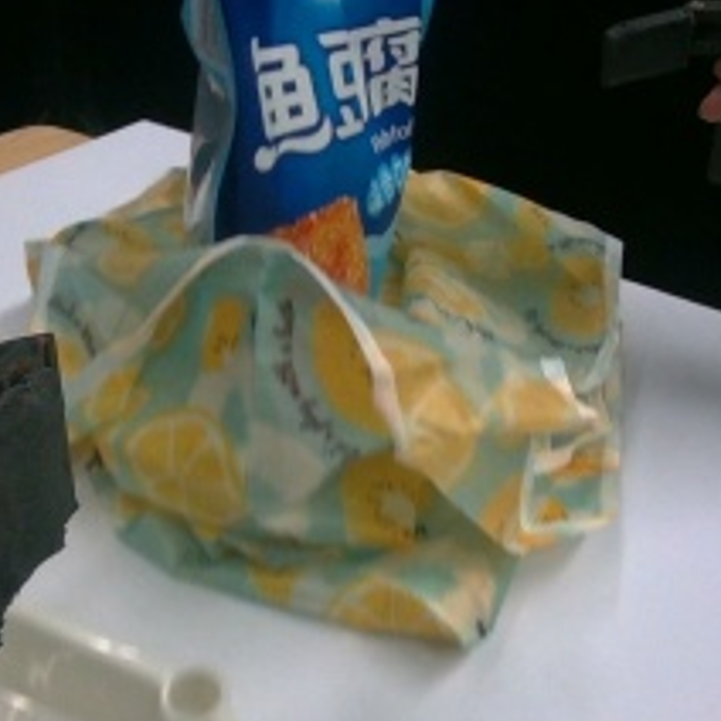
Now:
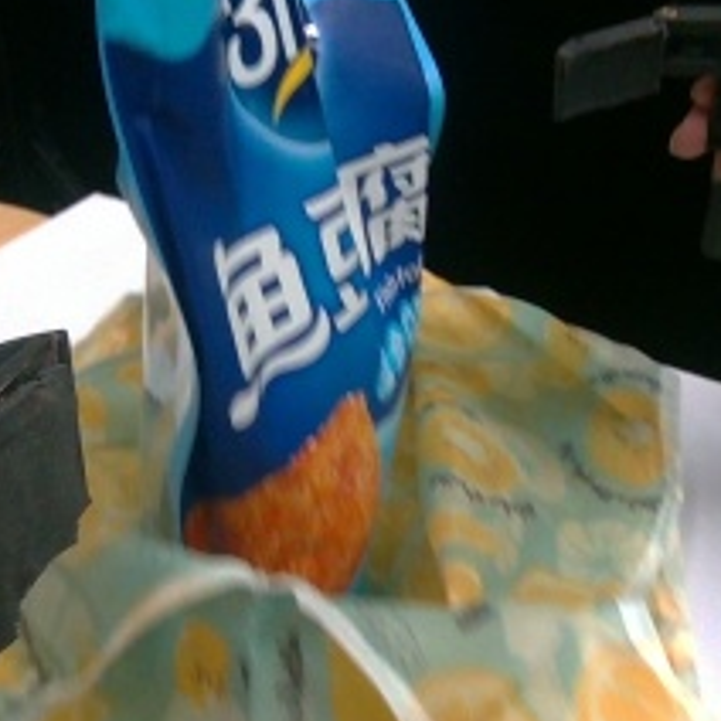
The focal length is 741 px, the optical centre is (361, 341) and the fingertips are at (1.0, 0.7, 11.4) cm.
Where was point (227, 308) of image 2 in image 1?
[257, 87]
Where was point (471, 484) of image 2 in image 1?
[441, 304]
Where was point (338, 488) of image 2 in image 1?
[332, 269]
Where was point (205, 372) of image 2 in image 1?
[239, 122]
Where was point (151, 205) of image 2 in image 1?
out of view
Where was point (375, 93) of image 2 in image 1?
out of view
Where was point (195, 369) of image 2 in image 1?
[232, 119]
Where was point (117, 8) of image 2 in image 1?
out of view
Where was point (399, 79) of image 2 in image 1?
out of view
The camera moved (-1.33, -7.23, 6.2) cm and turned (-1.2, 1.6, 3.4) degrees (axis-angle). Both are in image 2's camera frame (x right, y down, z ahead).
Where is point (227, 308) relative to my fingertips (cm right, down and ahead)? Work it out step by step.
Same point in image 1: (257, 87)
Lens distortion: small
Without the rotation = (257, 87) rotated by (1.2, -1.6, -3.4) degrees = (219, 76)
Shift in y = 76 - 308 = -232 px
Pixels from centre = 76 - 341 = -265 px
Depth = (focal length * move down - pixels from centre * move ahead) / shift = (741 * (-7.23) - (-265) * 6.2) / (-232) = (-5357.43 - (-1643)) / (-232) = -3714.43 / (-232) = 16.0 cm
Right of the camera = (x - centre x) * depth / focal length = (227 - 361) * 16.0 / 741 = -2.9 cm
Down from the camera = (y - centre y) * depth / focal length = (308 - 341) * 16.0 / 741 = -0.7 cm
From the fingertips = (right, down, depth) - fingertips = (-2.9, -0.7, 16.0) - (1.0, 0.7, 11.4) = (-3.9, -1.4, 4.6) cm
Is that point where the fingertips would close? no
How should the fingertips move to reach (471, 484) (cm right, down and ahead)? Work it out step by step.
Same point in image 1: (441, 304)
Lens distortion: small
Without the rotation = (441, 304) rotated by (1.2, -1.6, -3.4) degrees = (417, 284)
Shift in y = 284 - 484 = -200 px
Pixels from centre = 284 - 341 = -57 px
Depth = (focal length * move down - pixels from centre * move ahead) / shift = (741 * (-7.23) - (-57) * 6.2) / (-200) = (-5357.43 - (-353.4)) / (-200) = -5004.03 / (-200) = 25.0 cm
Right of the camera = (x - centre x) * depth / focal length = (471 - 361) * 25.0 / 741 = 3.7 cm
Down from the camera = (y - centre y) * depth / focal length = (484 - 341) * 25.0 / 741 = 4.8 cm
From the fingertips = (right, down, depth) - fingertips = (3.7, 4.8, 25.0) - (1.0, 0.7, 11.4) = (2.7, 4.1, 13.6) cm
Is that point where the fingertips would close? no
